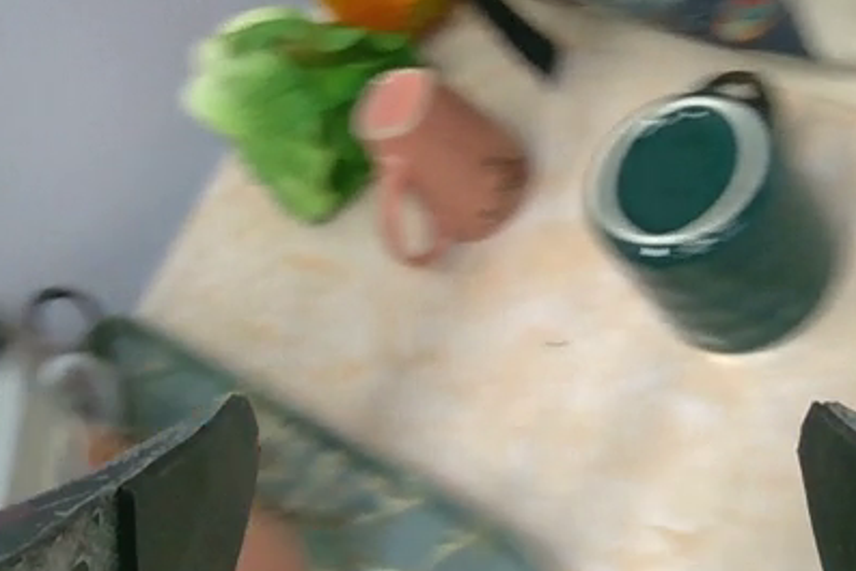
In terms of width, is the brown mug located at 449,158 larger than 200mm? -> no
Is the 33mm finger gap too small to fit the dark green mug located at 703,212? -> yes
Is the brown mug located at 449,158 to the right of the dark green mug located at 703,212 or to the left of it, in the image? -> left
